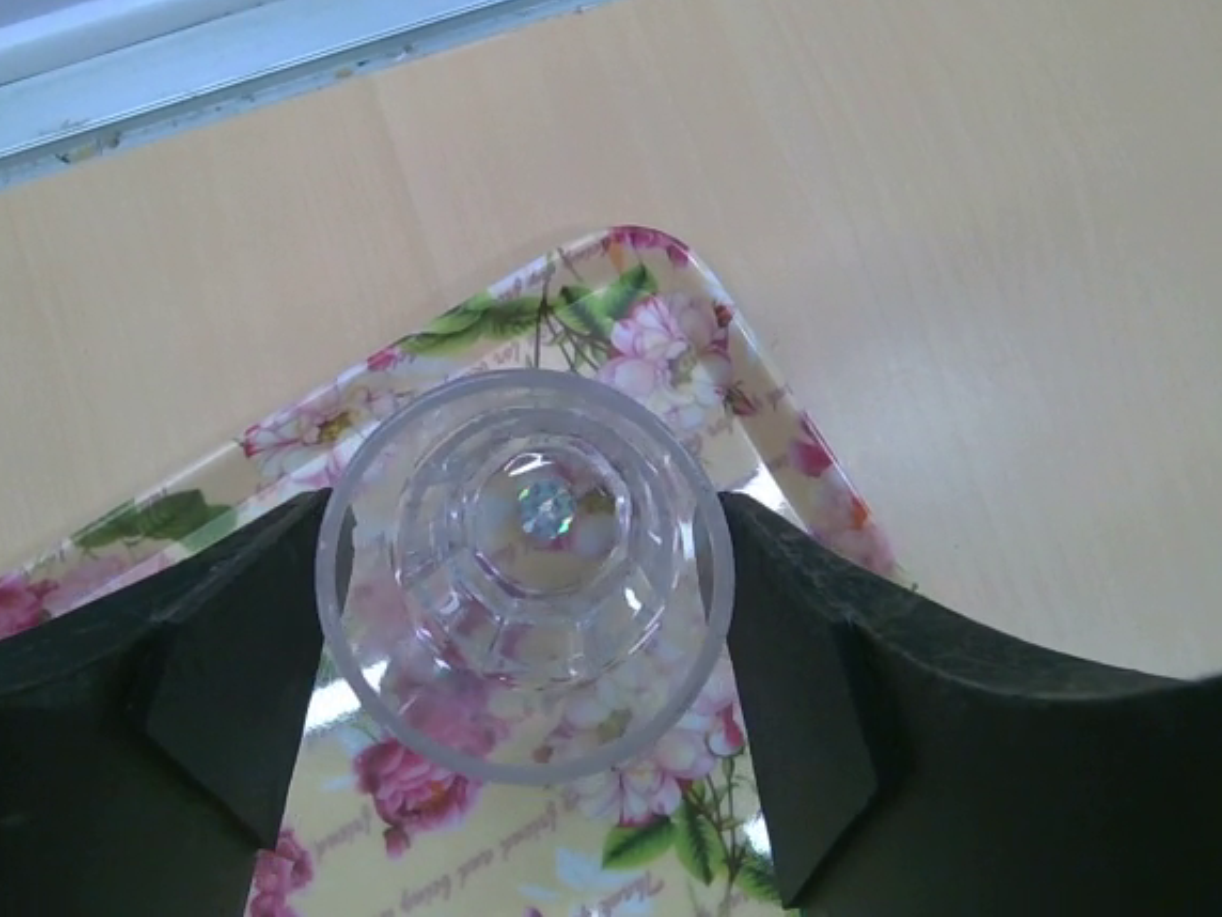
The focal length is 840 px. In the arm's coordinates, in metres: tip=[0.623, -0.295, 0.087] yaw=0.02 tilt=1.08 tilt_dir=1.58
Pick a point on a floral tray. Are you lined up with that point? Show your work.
Floral tray: at (387, 836)
Going straight down, the gripper lands at: (529, 525)
Offset right in the image ≈ -0.033 m
Offset up in the image ≈ -0.071 m
Image right, in the arm's axes = (cos(yaw), sin(yaw)) = (cos(0.02), sin(0.02)) = (1.000, 0.020)
Image up, in the arm's axes = (-sin(yaw), cos(yaw)) = (-0.020, 1.000)
Move = offset right × image right + offset up × image up = -0.033 × (1.000, 0.020) + (-0.071) × (-0.020, 1.000) = (-0.032, -0.072) m
Target = tip + move = (0.623, -0.295) + (-0.032, -0.072) = (0.591, -0.367) m
Length of the move = √((-0.032)² + (-0.072)²) = 0.079 m
Lined up (within 0.02 m)? 0.079 ≥ 0.02, so no
